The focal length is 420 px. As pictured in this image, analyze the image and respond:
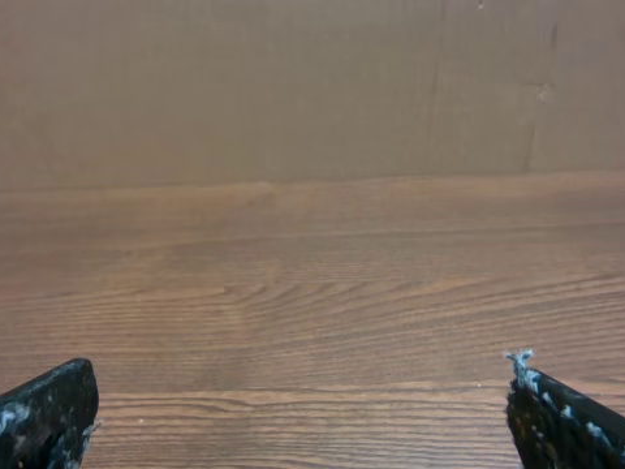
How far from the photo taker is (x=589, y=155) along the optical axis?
613 mm

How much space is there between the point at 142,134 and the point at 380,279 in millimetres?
405

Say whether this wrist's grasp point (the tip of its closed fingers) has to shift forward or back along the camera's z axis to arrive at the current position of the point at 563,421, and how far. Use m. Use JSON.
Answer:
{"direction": "back", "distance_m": 0.019}

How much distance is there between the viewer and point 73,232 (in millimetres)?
515

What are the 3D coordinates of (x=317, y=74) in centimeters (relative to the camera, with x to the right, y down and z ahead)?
(0.6, -21.0, 55.8)

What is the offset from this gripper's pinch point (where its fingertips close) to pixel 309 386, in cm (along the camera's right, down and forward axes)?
(-0.1, 7.4, 20.7)

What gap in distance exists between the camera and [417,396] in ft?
0.953

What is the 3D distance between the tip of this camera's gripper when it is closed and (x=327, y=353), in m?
0.241

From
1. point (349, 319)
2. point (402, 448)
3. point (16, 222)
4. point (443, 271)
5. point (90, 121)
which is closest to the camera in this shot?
point (402, 448)

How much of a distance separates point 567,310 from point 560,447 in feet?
1.081

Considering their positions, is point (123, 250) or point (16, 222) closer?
point (123, 250)

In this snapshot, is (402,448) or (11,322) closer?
(402,448)

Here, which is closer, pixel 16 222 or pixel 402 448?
pixel 402 448

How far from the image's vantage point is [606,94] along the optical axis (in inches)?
22.50

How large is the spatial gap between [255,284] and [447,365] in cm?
18.9

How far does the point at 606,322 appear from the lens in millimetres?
345

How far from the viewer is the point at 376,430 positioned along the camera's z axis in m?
0.270

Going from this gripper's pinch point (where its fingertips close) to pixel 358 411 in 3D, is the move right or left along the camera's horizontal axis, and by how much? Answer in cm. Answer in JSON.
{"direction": "right", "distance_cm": 3.3}

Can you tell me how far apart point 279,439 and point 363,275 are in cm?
18.8

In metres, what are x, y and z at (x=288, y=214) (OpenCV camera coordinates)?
(-0.031, -0.025, 0.533)

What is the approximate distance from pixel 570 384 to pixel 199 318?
290 mm

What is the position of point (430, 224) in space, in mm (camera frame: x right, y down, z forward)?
(137, -11, 495)

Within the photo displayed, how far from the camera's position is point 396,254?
17.55 inches

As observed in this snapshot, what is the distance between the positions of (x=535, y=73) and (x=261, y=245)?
0.427m

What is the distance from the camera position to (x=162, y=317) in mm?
373

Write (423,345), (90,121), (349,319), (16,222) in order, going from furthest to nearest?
(90,121)
(16,222)
(349,319)
(423,345)

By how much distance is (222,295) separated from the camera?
0.398 meters
